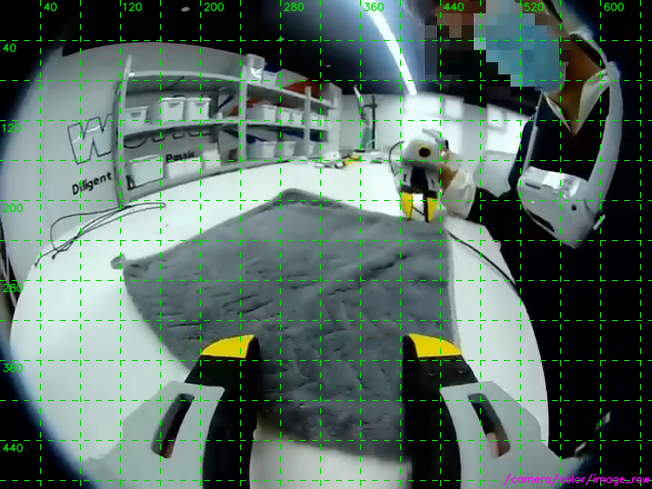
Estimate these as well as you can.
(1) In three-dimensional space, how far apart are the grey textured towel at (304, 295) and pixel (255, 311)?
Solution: 4.3 cm
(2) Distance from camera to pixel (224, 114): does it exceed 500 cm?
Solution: no
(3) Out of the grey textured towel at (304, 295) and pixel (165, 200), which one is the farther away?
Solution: pixel (165, 200)
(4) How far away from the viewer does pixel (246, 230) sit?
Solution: 28.8 cm
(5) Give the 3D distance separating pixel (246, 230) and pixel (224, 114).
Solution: 316.3 cm
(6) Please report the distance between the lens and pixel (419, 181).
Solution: 39.7 cm
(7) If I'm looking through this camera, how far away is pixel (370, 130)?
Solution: 209.5 cm
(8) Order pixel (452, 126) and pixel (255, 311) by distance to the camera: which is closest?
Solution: pixel (255, 311)
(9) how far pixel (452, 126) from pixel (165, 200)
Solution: 632.4 cm
